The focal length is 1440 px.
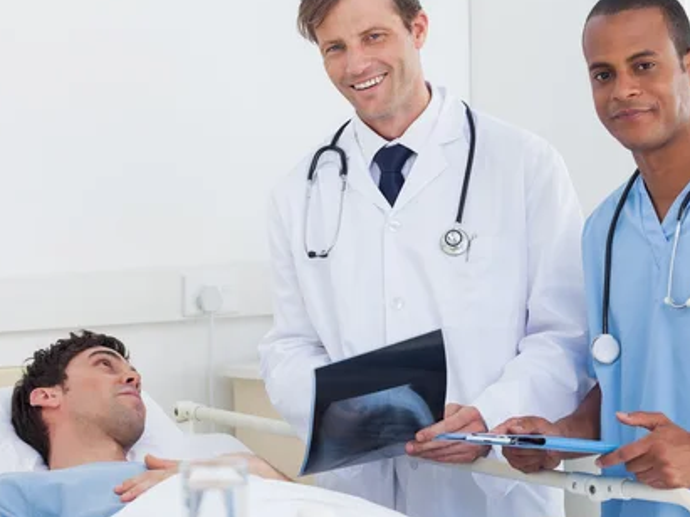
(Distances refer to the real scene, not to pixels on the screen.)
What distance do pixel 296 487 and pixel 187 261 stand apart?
1.09 m

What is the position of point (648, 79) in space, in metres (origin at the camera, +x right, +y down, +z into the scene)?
(0.39, -0.23, 1.85)

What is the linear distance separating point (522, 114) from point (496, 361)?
1199 mm

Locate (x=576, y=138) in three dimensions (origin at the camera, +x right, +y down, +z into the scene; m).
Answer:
(0.50, -0.26, 3.13)

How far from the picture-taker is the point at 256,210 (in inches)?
121

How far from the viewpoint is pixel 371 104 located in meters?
2.16

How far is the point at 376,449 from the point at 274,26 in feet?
4.29

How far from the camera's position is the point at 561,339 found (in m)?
2.11

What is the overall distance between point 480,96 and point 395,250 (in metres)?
1.22

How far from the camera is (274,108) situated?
309 cm

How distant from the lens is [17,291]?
2773mm

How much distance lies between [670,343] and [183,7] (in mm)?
1474

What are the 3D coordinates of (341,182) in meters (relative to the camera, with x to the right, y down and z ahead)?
(-0.01, -0.12, 2.27)

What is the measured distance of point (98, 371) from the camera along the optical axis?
254cm

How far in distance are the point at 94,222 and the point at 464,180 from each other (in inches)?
38.0

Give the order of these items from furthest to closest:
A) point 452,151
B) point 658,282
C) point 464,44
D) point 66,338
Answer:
point 464,44
point 66,338
point 452,151
point 658,282

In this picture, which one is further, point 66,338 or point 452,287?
point 66,338

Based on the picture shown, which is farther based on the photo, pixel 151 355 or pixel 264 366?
pixel 151 355

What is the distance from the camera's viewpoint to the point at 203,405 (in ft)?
9.71

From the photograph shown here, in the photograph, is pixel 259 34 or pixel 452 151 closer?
pixel 452 151

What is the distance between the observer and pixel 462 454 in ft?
6.69

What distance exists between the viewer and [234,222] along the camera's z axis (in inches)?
120

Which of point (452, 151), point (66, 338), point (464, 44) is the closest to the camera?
point (452, 151)
